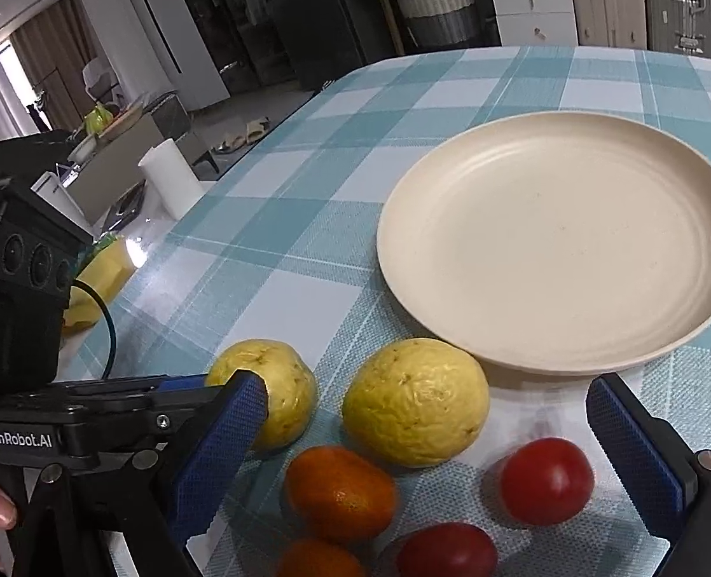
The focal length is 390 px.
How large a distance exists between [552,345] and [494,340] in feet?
0.086

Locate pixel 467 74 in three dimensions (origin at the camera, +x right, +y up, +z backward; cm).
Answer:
(12.5, 25.5, -39.9)

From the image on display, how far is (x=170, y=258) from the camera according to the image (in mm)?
357

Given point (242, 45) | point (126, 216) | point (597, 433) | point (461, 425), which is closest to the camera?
point (597, 433)

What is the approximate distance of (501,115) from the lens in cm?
30.8

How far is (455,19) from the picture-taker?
143.6 cm

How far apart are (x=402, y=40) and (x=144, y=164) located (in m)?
1.733

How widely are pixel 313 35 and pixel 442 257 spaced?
219.0 centimetres

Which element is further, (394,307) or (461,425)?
(394,307)

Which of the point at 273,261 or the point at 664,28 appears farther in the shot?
the point at 664,28

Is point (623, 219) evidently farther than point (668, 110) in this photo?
No

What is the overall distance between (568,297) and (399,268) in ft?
0.282

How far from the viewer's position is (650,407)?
0.121 m

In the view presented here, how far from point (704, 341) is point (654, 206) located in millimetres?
92

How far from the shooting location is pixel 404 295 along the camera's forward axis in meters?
0.181

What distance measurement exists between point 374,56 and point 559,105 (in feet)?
6.214

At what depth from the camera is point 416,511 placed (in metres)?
0.140

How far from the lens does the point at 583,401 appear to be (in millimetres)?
138

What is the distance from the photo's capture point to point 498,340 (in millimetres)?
164

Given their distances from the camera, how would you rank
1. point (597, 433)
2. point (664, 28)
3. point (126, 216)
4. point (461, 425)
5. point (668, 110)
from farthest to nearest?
point (664, 28) > point (126, 216) > point (668, 110) > point (461, 425) > point (597, 433)

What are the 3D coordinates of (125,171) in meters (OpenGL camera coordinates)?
(-0.743, 0.348, -1.038)

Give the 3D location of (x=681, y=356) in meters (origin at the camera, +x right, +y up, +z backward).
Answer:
(0.141, -0.033, -0.126)

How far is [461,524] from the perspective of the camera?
111 millimetres
